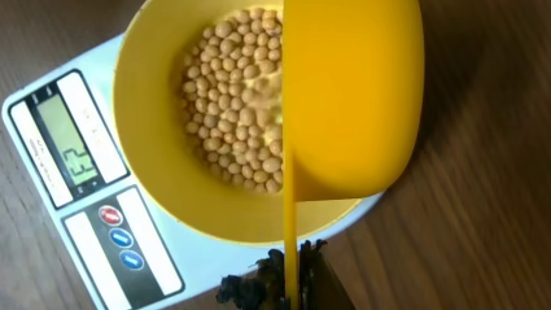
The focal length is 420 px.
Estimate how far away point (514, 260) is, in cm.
25.2
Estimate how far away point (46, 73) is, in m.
0.258
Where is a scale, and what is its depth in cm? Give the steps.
Position in the image: (148, 262)
Opposite edges: (70, 62), (192, 296)
Span in pixels = sqrt((192 - 70)**2 + (296 - 62)**2) = 264 px
Physical span ~ 15.1 cm
Depth = focal length * physical span / span in pixels = 420 * 15.1 / 264 = 24.0 cm
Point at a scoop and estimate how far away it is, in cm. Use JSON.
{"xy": [358, 81], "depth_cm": 9.3}
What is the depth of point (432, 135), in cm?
24.8
